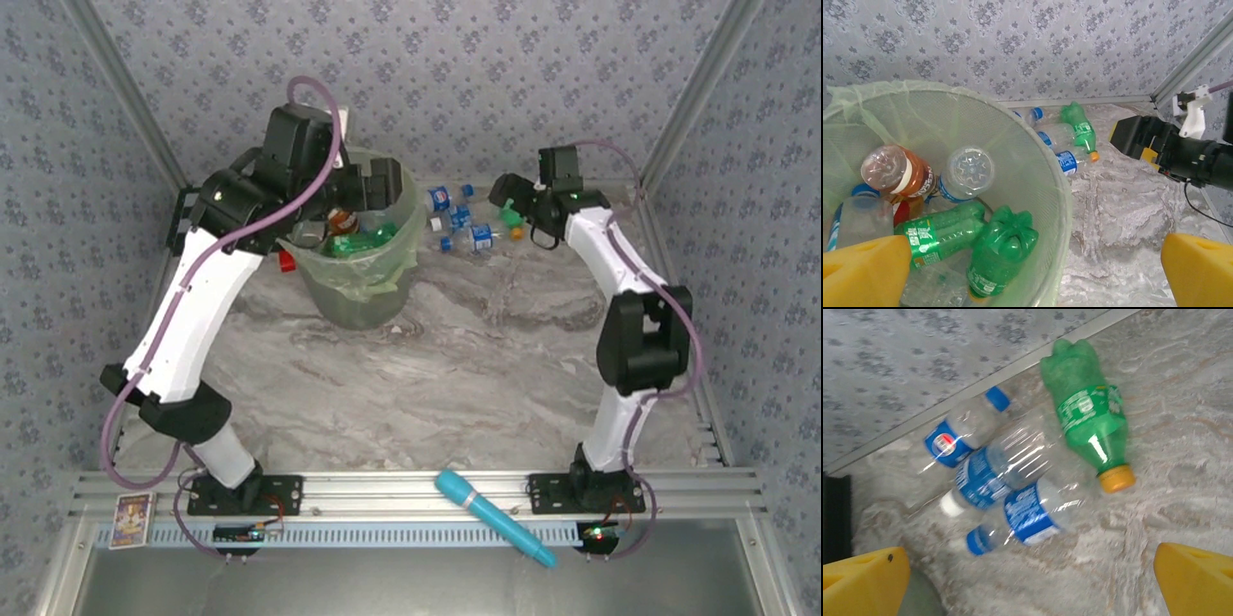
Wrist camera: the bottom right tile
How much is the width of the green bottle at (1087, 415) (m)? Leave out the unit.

0.061

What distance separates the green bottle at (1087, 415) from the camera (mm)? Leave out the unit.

220

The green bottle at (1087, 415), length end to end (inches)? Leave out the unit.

6.2

